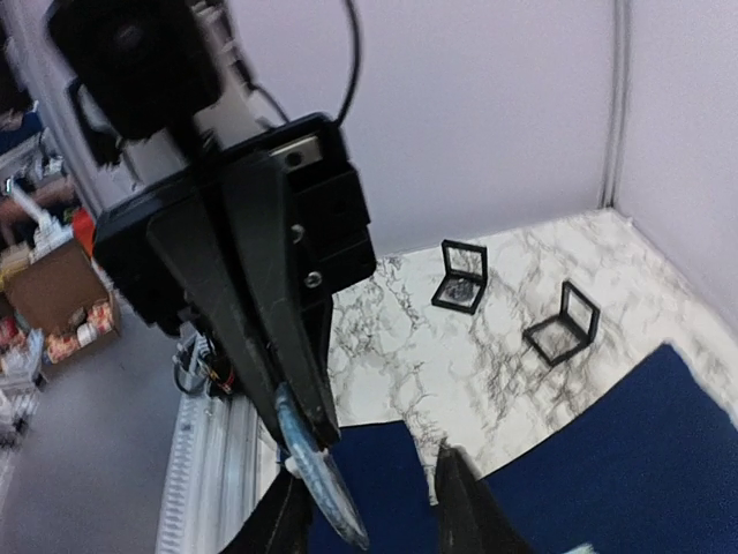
Is the blue cloth at (639, 476) located on the left relative to the gripper in this image? Answer yes or no. No
If the end effector travels 8in straight along where it's pointed, does it stop short of the blue cloth at (639, 476)? Answer yes or no. No
In the gripper frame, where vertically is the blue cloth at (639, 476) compared with the gripper's line of pointing (inches)? Down 9.9in
